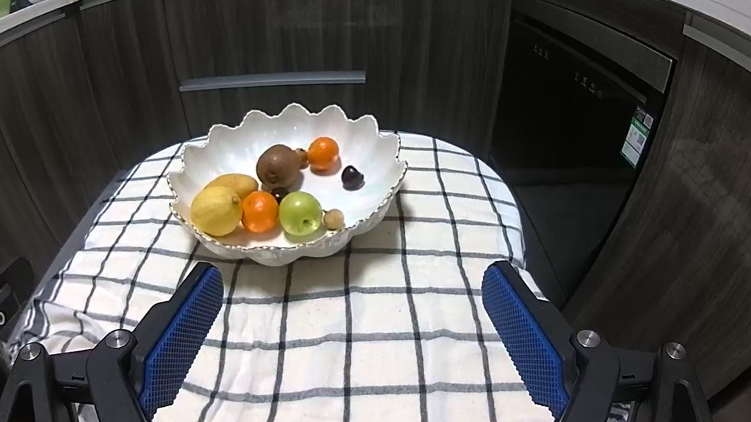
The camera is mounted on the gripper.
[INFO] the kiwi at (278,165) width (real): 5.7 centimeters.
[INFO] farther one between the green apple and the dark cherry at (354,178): The dark cherry.
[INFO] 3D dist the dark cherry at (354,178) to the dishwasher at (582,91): 46.3 centimeters.
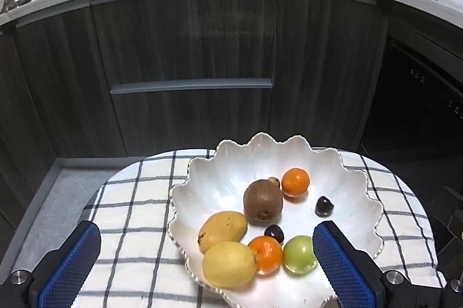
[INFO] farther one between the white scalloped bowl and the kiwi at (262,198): The white scalloped bowl.
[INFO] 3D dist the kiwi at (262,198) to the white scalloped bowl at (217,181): 8.7 centimeters.
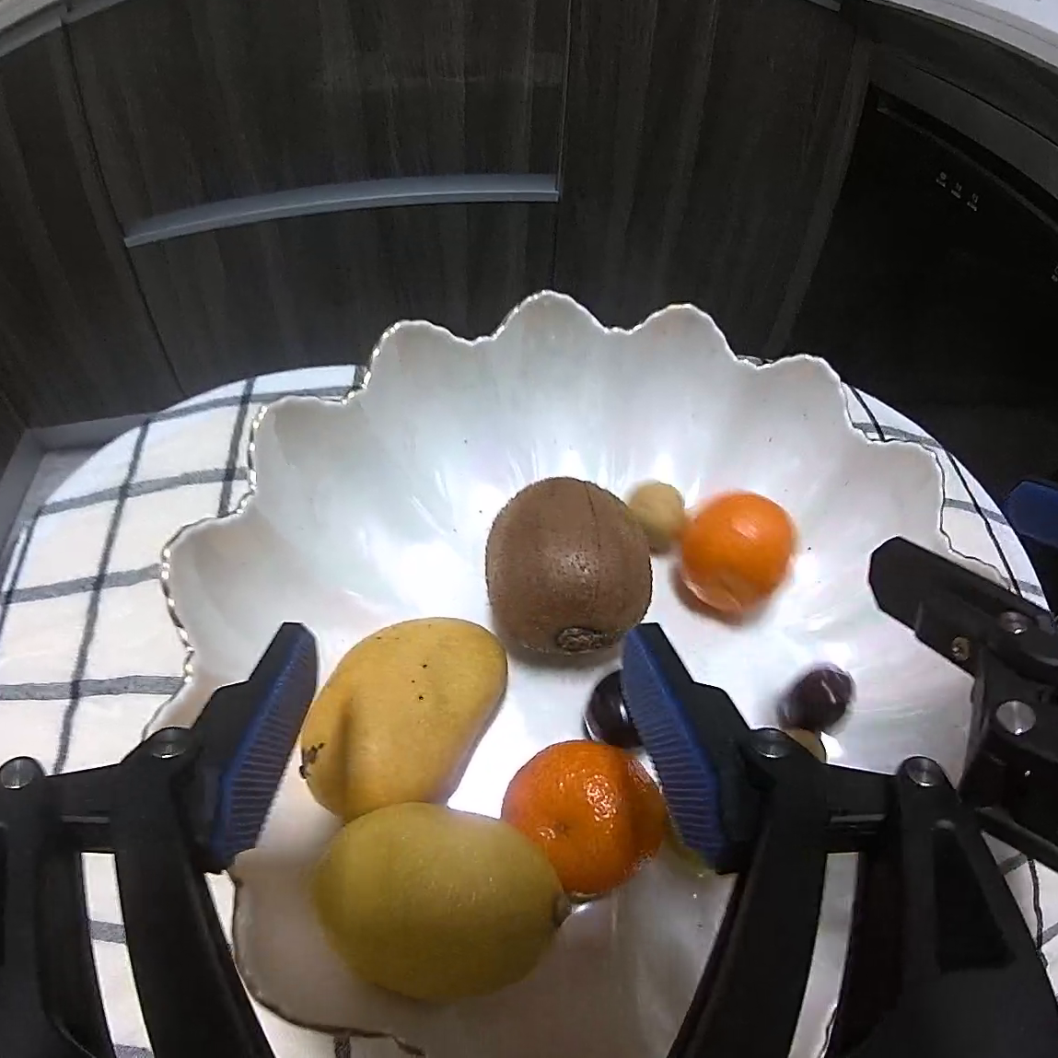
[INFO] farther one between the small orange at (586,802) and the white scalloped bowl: The white scalloped bowl.
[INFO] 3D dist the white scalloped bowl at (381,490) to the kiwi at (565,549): 8.2 centimeters.
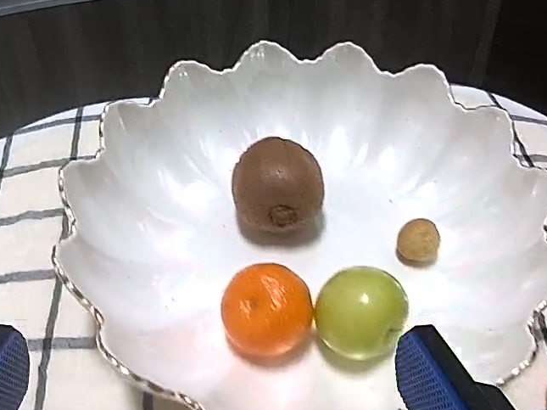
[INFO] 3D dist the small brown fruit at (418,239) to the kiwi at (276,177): 9.3 centimeters.
